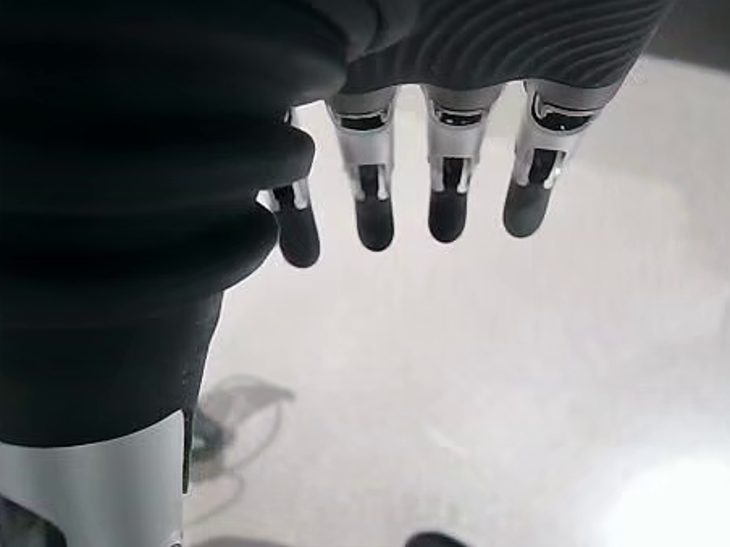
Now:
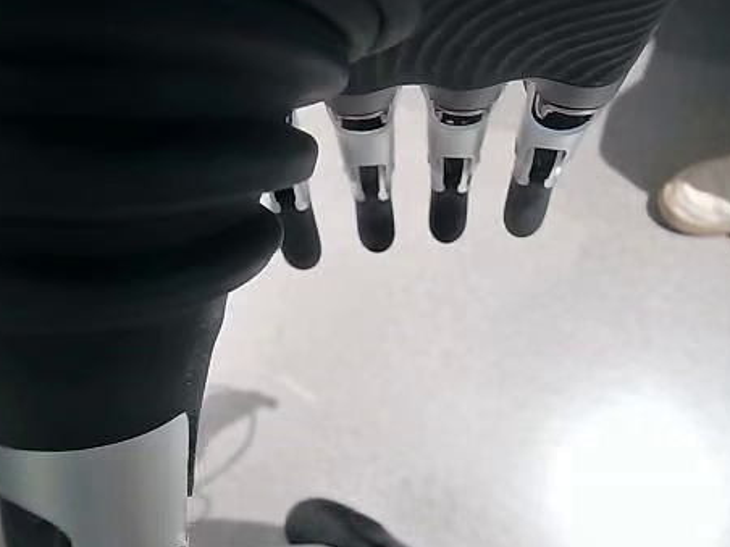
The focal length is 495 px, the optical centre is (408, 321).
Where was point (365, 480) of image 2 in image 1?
[482, 518]
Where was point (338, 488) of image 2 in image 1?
[454, 522]
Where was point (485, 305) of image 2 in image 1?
[618, 356]
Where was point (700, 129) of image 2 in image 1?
out of view
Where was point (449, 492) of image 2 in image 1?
[568, 544]
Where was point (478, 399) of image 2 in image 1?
[605, 451]
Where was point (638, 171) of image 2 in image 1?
out of view
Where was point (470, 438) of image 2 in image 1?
[594, 490]
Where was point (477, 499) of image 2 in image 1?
out of view
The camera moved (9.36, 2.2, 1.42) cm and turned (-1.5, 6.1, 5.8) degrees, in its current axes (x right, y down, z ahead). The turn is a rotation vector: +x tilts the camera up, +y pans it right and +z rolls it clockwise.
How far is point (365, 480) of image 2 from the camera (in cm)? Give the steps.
In image 1: (482, 518)
Lens distortion: small
Corrected for the turn = (482, 518) rotated by (1.5, -6.1, -5.8) degrees = (447, 495)
Parallax in x = 447 - 365 = 82 px
Pixels from centre = 447 - 408 = 39 px
Depth = (focal length · move right - pixels from centre · move ahead) / parallax = (495 · 9.36 - 39 · 1.42) / 82 = (4633.2 - 55.38) / 82 = 4577.82 / 82 = 55.8 cm
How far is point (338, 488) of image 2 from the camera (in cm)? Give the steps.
In image 1: (454, 522)
Lens distortion: small
Corrected for the turn = (454, 522) rotated by (1.5, -6.1, -5.8) degrees = (420, 503)
Parallax in x = 420 - 338 = 82 px
Pixels from centre = 420 - 408 = 12 px
Depth = (focal length · move right - pixels from centre · move ahead) / parallax = (495 · 9.36 - 12 · 1.42) / 82 = (4633.2 - 17.04) / 82 = 4616.16 / 82 = 56.3 cm
